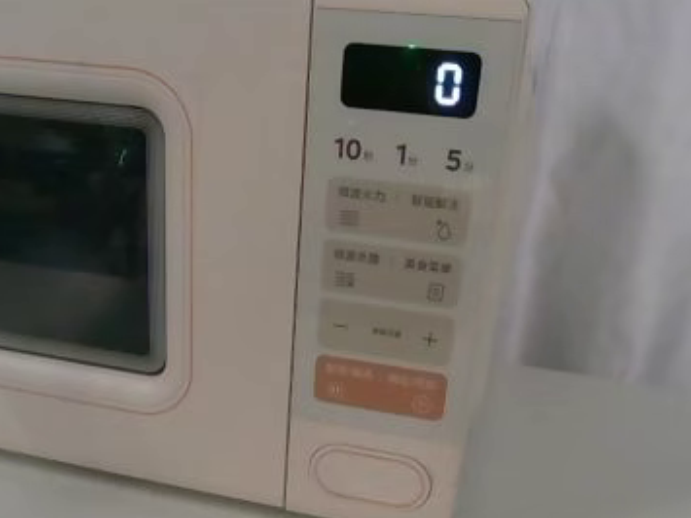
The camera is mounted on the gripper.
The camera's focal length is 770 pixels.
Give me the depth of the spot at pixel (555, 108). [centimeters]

63.3 cm

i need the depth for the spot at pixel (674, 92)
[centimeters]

61.4 cm

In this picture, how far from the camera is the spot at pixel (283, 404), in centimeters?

35.2 cm

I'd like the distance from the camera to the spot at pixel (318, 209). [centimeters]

32.4 cm

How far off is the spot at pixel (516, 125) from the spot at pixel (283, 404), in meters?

0.159 m

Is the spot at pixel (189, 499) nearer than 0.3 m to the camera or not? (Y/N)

N

